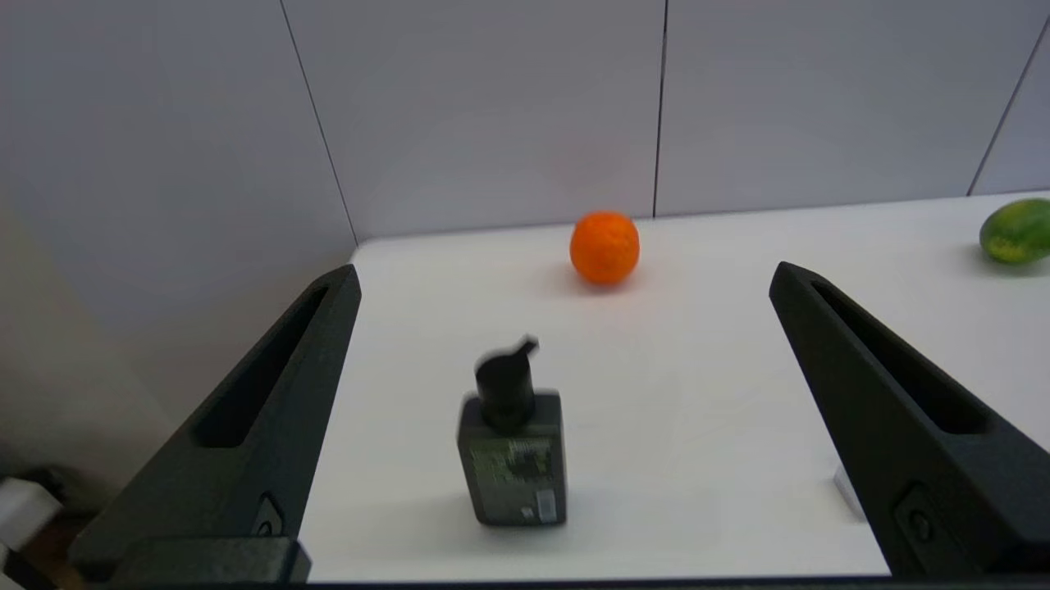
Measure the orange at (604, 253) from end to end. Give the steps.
Real size ≈ 7.6 cm
Endpoints: (604, 211), (604, 283)
Apparent size = 283 - 211 = 72 px
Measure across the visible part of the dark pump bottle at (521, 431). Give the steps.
Real size ≈ 6.1 cm
Endpoints: (458, 436), (562, 429)
Apparent size = √((562 - 458)² + (436 - 429)²) = 104 px
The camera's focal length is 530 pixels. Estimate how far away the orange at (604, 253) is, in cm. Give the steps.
Depth = focal length · real size / apparent size = 530 · 7.6 / 72 = 55.9 cm
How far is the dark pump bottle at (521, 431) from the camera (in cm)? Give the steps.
Depth = focal length · real size / apparent size = 530 · 6.1 / 104 = 31.1 cm
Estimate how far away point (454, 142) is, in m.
0.627
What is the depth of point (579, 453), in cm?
41.5
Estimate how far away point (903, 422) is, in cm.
7.7
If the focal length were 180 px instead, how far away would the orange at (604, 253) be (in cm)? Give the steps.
Depth = focal length · real size / apparent size = 180 · 7.6 / 72 = 19.0 cm
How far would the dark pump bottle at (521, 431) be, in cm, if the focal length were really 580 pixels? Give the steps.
Depth = focal length · real size / apparent size = 580 · 6.1 / 104 = 34.0 cm
